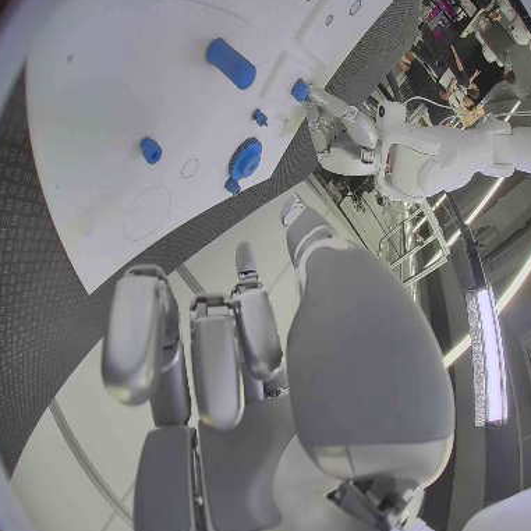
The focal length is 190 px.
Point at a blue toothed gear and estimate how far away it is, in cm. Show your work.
Location: (244, 162)
Opposite edges: (226, 189), (258, 141)
Size in the image = sqrt((258 - 226)**2 + (189 - 141)**2) = 58 px
True size ~ 7.9 cm
Depth = focal length * true size / size in the image = 190 * 7.9 / 58 = 25.9 cm
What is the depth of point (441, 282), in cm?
248.5
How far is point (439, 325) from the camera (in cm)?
217.4
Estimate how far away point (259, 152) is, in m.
0.27
